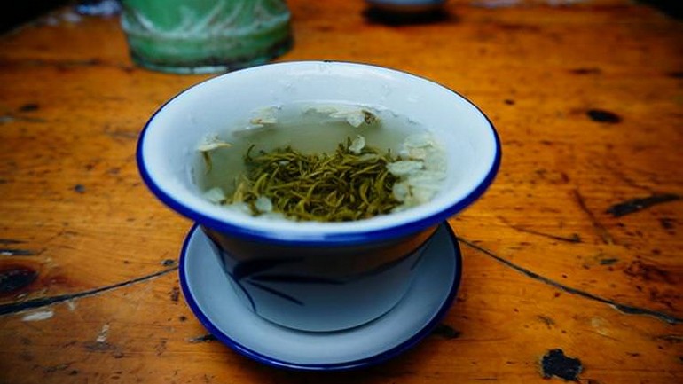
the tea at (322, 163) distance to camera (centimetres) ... 28
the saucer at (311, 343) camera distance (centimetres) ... 24
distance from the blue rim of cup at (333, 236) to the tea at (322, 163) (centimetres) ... 8
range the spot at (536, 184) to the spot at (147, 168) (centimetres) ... 20
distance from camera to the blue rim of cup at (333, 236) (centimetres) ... 20
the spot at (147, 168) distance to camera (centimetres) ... 22
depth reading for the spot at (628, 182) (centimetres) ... 36
